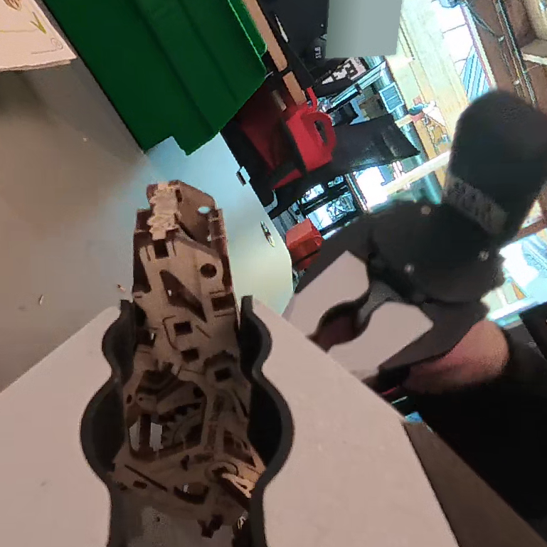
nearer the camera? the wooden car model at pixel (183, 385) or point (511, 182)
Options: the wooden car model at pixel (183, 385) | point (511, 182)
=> the wooden car model at pixel (183, 385)
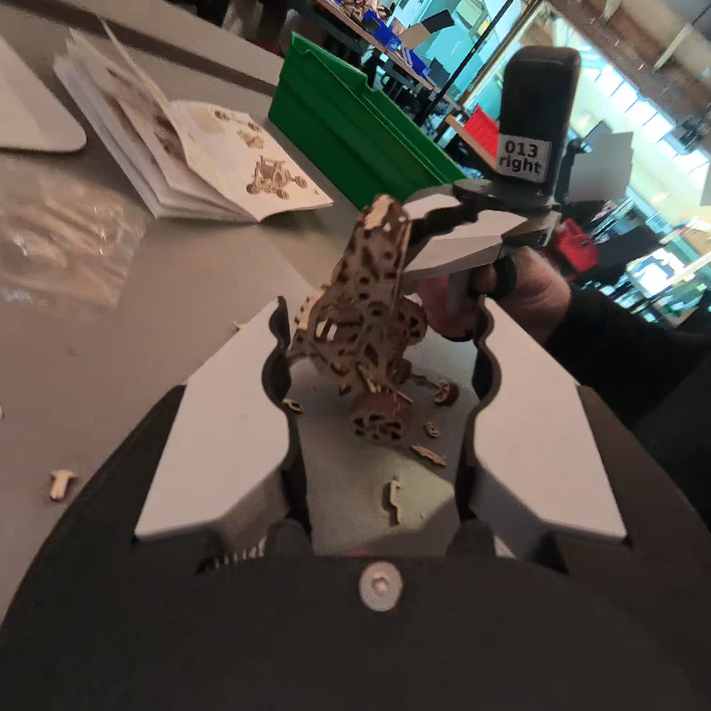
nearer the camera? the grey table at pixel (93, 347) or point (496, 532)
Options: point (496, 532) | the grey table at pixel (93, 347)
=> point (496, 532)
